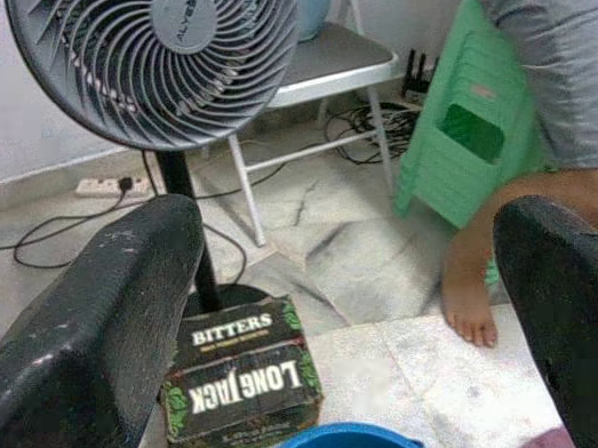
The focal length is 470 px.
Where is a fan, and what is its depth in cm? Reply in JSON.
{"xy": [153, 28], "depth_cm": 40.0}
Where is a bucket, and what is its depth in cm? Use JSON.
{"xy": [347, 445], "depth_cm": 57.0}
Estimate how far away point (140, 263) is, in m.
0.068
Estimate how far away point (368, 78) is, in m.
0.976
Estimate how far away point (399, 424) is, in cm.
79.0
